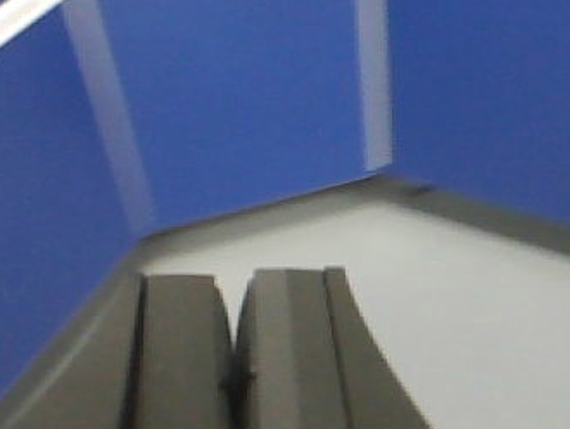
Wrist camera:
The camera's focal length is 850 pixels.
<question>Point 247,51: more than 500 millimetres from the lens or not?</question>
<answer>yes</answer>
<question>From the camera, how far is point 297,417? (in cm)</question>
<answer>Roughly 8.8 centimetres from the viewpoint.</answer>
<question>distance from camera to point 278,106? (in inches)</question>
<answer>Maybe 46.1 inches.</answer>
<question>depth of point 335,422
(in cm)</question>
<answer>Its depth is about 8.8 centimetres.</answer>
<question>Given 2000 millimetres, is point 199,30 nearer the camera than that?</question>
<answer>yes</answer>
